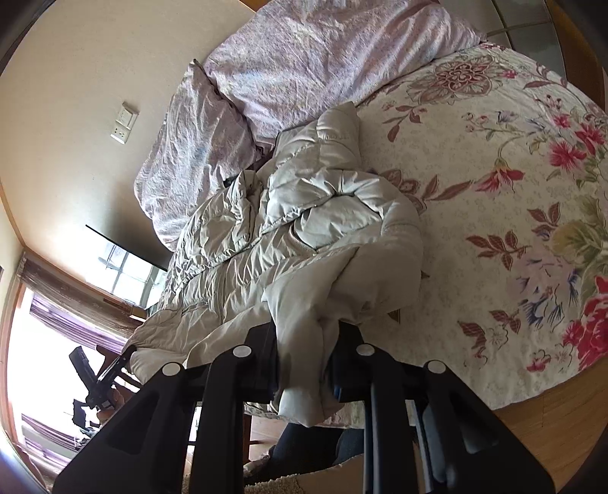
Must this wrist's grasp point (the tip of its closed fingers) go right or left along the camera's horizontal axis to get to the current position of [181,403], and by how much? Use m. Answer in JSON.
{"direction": "left", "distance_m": 0.040}

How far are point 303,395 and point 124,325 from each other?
12.240 ft

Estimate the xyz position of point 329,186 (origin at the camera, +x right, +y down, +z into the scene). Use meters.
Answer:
(0.027, -0.063, 0.235)

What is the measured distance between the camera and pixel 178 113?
0.503 meters

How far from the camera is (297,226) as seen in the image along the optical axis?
26.6 cm

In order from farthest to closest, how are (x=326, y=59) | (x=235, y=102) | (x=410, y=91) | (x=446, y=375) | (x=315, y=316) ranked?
(x=235, y=102), (x=326, y=59), (x=410, y=91), (x=315, y=316), (x=446, y=375)

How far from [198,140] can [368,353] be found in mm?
627

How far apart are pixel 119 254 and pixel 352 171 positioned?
416.5 cm

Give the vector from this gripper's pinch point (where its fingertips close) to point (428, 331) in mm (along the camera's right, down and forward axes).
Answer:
(95, 28, 24)

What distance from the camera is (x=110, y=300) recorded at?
2422mm

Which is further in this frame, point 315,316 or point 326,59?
point 326,59

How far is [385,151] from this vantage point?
0.908ft

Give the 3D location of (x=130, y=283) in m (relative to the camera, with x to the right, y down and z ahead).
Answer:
(-2.846, 0.597, 3.049)

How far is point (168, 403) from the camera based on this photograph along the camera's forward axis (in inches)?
1.93

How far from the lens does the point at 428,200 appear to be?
20.3 centimetres

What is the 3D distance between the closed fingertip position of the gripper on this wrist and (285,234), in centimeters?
15.8

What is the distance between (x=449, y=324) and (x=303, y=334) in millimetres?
126

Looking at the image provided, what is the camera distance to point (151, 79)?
1.556 feet

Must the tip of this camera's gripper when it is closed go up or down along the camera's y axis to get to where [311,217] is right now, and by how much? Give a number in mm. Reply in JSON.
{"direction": "up", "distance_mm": 69}

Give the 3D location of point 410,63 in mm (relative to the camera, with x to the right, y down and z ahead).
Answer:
(192, -329, 290)

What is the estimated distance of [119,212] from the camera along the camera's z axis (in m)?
0.988

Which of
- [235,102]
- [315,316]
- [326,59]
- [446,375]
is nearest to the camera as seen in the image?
[446,375]

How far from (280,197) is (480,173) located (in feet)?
0.729

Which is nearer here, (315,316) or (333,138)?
(315,316)

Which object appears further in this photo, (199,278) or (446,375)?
(199,278)

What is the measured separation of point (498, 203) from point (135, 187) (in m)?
1.082

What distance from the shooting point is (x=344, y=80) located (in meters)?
0.353
